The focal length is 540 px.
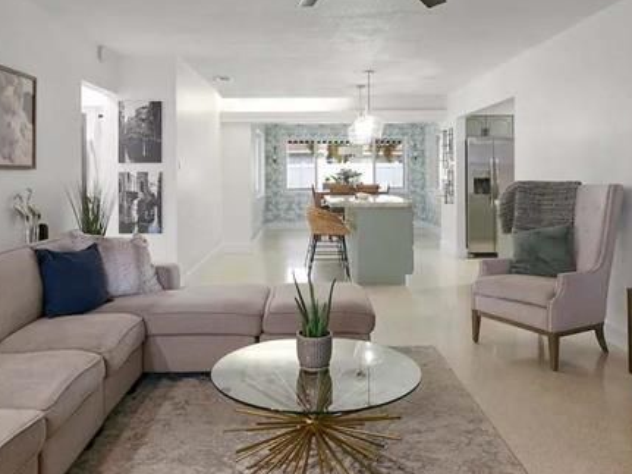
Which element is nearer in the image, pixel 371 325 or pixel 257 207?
pixel 371 325

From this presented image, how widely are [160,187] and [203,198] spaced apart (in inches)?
66.1

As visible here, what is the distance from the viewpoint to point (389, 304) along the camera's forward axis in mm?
5416

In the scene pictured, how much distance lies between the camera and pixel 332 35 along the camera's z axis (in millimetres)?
4624

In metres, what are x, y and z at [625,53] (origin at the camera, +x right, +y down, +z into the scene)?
(2.21, -1.31, 3.73)

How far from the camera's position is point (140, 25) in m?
4.29

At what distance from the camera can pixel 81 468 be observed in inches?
97.4

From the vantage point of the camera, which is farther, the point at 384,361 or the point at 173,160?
the point at 173,160

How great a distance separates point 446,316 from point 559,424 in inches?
82.8

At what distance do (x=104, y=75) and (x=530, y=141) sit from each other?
4281mm

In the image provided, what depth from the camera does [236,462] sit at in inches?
98.4

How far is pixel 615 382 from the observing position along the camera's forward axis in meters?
3.43

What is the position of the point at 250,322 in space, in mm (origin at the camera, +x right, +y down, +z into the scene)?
(-408, 508, 3443)

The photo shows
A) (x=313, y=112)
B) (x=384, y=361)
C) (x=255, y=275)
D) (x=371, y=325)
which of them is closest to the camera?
(x=384, y=361)

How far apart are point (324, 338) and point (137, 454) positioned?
1019 millimetres

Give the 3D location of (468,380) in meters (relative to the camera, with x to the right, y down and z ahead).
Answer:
(0.94, 0.87, 3.47)

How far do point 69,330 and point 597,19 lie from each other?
424cm

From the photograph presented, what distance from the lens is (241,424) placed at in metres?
2.89

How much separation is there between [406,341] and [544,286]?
3.62 ft

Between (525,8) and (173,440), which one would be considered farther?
(525,8)

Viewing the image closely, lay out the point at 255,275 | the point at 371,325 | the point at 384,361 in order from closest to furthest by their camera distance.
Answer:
the point at 384,361 → the point at 371,325 → the point at 255,275

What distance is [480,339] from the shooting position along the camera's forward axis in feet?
14.1

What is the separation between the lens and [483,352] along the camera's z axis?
3991mm
